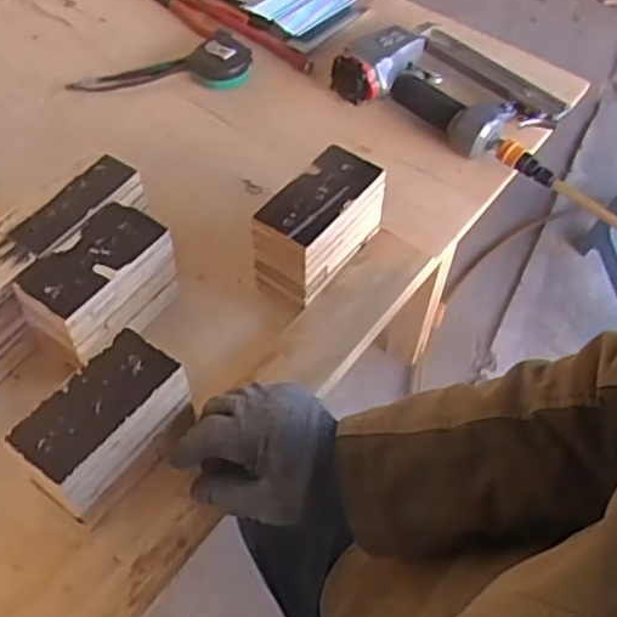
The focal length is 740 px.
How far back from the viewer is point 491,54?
0.896m

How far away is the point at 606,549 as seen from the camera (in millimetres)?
292

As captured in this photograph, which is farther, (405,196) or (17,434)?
(405,196)

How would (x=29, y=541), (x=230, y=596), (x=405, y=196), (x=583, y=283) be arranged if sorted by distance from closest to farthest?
(x=29, y=541)
(x=405, y=196)
(x=230, y=596)
(x=583, y=283)

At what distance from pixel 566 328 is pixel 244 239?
2.959ft

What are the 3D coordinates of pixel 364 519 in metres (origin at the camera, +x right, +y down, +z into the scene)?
(0.039, 0.146, 0.517)

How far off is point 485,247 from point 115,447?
3.957ft

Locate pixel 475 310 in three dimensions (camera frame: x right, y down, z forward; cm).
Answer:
(31.6, 0.3, 140.0)

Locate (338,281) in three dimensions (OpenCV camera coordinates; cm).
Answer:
(2.8, -2.5, 68.6)

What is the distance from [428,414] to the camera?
53.0cm

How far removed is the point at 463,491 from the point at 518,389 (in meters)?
0.080

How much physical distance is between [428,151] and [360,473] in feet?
1.400

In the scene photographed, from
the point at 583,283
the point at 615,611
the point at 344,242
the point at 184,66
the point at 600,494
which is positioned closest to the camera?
the point at 615,611

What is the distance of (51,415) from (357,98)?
1.660 ft

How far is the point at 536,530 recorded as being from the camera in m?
0.491

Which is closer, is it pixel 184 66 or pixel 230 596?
pixel 184 66

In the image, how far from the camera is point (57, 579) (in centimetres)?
52.3

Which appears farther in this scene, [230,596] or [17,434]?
[230,596]

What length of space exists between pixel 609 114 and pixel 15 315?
1.669m

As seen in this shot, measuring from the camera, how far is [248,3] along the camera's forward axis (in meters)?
0.924

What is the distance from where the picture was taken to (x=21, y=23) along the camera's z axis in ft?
2.946

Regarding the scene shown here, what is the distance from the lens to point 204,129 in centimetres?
81.5

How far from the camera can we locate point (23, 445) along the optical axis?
0.499 metres
